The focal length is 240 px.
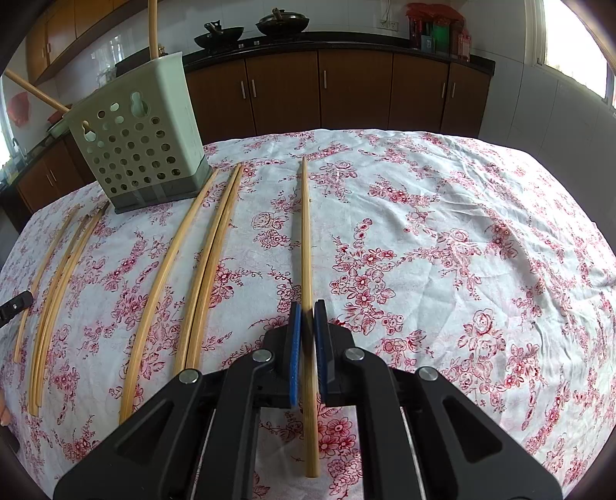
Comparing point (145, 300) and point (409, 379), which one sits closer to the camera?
point (409, 379)

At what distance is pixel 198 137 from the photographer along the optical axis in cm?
20.7

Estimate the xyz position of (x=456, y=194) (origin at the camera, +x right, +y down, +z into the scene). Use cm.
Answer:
(14.9, -5.6, 20.0)

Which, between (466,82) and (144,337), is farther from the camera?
(466,82)

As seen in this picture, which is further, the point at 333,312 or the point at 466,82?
the point at 466,82

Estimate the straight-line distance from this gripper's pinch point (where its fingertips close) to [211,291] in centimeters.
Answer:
6.5

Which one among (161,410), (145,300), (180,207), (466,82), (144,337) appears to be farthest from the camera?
(466,82)

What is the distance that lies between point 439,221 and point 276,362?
170 millimetres

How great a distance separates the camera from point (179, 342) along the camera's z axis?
117 millimetres

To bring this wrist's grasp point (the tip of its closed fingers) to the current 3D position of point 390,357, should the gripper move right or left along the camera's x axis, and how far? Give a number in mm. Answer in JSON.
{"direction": "right", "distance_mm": 42}

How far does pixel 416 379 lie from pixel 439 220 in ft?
0.506

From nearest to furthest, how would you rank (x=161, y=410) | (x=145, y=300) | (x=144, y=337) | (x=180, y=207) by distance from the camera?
1. (x=161, y=410)
2. (x=144, y=337)
3. (x=145, y=300)
4. (x=180, y=207)

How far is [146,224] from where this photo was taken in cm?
19.5

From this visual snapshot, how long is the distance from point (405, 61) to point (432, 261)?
1.384 meters

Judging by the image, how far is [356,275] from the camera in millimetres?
146

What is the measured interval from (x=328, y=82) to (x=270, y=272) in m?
1.282

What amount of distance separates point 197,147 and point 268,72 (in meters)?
1.123

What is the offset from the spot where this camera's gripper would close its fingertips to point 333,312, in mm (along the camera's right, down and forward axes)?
(13, -1, 2)

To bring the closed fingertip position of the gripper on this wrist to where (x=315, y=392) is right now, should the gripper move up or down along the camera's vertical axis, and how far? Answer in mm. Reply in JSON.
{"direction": "down", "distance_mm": 32}

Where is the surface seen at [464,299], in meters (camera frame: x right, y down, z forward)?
(0.101, 0.032, 0.127)

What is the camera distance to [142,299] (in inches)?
5.50

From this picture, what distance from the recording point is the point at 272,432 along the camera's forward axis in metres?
0.089

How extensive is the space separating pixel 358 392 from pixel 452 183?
0.771ft

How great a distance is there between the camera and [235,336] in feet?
0.405

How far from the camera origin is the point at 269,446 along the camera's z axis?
0.084 meters

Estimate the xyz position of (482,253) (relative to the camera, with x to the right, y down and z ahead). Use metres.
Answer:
(0.137, 0.003, 0.149)

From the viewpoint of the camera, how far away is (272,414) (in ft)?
0.312
